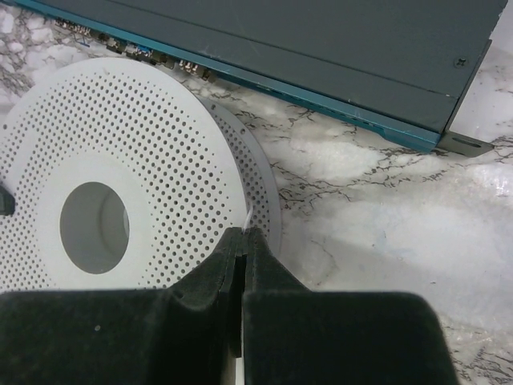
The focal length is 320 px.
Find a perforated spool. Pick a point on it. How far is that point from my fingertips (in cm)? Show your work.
Where the fingertips would meet: pixel (245, 236), depth ≈ 14.9 cm
Perforated spool: pixel (269, 216), depth ≈ 20.3 cm
Forward = object depth - fingertip depth = 20.3 - 14.9 = 5.4 cm
Right of the fingertips ≈ 1.3 cm
Down from the fingertips ≈ -0.5 cm
Straight-line distance = √(forward² + right² + down²) = √(5.4² + 1.3² + (-0.5)²) = 5.6 cm
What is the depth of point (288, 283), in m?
0.081
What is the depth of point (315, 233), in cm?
20.2
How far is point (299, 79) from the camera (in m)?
0.161
